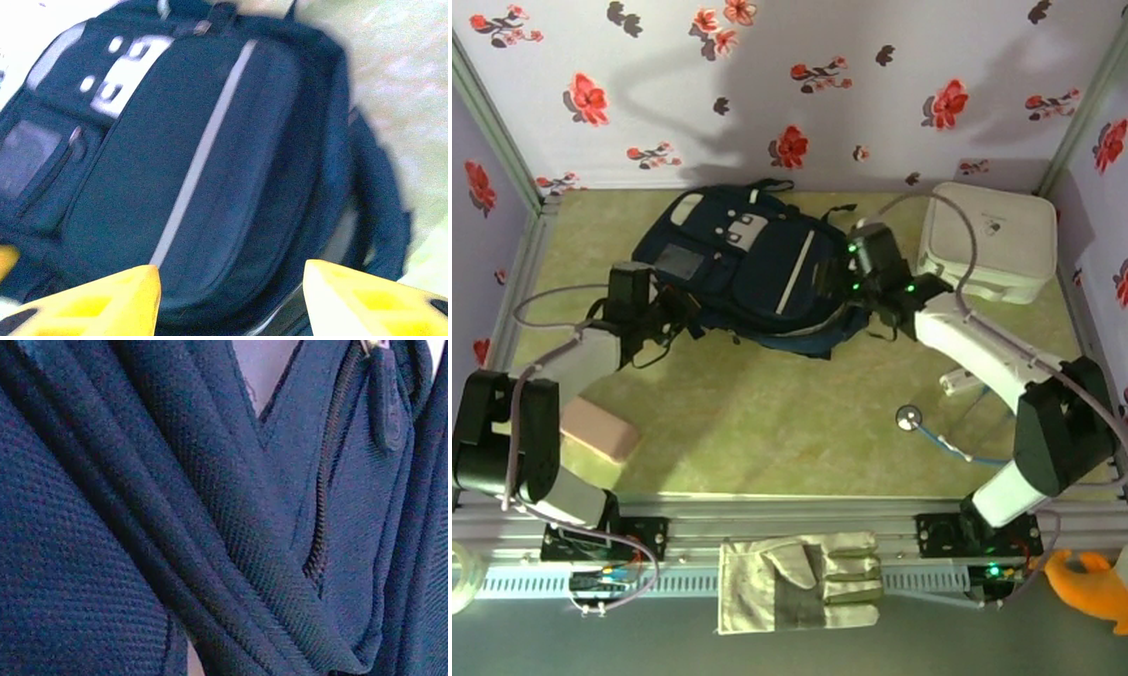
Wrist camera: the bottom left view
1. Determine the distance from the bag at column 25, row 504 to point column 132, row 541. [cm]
2.1 cm
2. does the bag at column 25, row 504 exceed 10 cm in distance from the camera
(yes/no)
no
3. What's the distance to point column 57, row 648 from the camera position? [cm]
5.4 cm
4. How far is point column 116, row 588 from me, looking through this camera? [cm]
6.2 cm
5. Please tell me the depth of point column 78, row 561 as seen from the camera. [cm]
5.9 cm
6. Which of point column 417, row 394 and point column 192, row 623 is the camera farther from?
point column 417, row 394
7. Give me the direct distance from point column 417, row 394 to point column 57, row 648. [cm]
21.9 cm
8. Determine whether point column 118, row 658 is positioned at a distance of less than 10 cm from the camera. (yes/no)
yes
